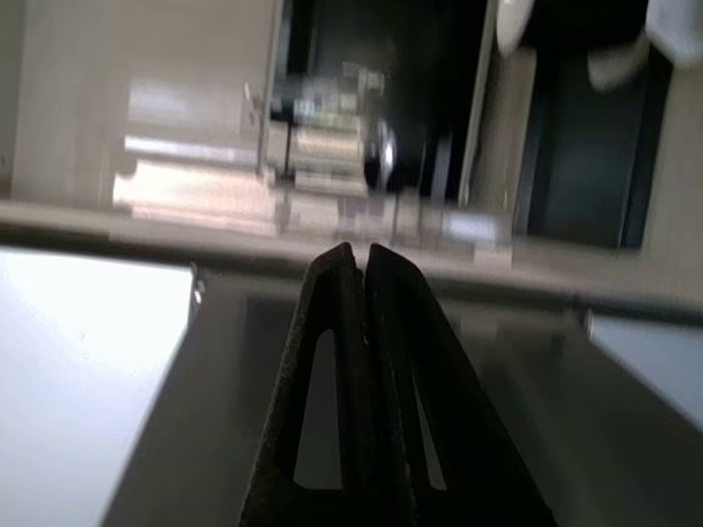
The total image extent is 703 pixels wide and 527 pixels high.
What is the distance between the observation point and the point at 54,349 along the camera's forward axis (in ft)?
2.287

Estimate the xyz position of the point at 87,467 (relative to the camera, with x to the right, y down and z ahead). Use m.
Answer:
(-0.257, 0.198, 0.687)

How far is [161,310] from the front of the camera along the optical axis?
0.709m

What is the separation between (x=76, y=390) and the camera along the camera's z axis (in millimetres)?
695

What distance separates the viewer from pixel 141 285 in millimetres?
709

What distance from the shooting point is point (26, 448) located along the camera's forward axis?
696mm

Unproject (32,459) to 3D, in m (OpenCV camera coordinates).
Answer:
(-0.317, 0.194, 0.696)

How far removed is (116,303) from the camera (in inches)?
27.72

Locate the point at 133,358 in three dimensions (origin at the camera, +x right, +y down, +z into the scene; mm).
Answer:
(-215, 93, 703)

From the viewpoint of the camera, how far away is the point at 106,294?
70.4 cm

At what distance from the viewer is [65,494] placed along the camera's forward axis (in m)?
0.686

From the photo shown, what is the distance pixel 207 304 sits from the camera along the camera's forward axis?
0.716 meters
